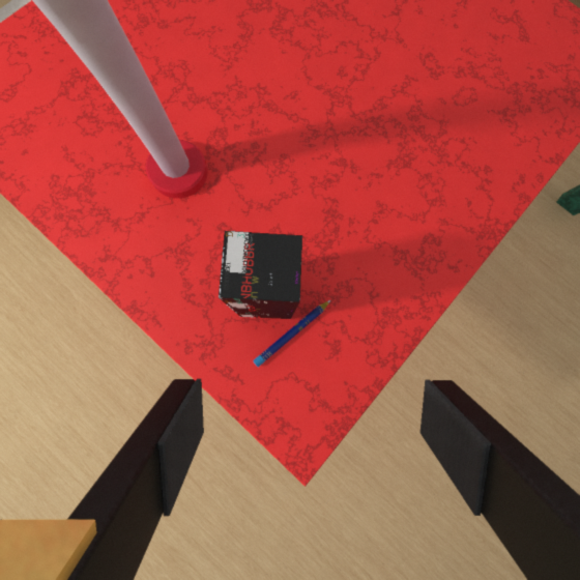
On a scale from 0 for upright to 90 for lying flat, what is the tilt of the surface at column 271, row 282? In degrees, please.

90

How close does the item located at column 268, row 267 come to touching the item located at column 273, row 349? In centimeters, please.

1.0

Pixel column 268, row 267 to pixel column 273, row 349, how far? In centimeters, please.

18.3

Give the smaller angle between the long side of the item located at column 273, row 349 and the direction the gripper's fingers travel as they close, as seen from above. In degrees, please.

40

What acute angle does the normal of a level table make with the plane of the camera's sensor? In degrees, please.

79

